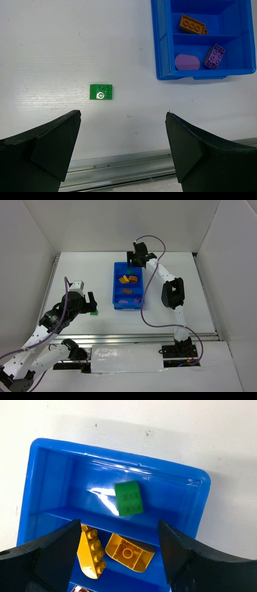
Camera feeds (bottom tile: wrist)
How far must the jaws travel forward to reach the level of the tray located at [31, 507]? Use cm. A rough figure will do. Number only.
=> 4
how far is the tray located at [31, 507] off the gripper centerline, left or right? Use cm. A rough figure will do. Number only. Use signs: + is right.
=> -11
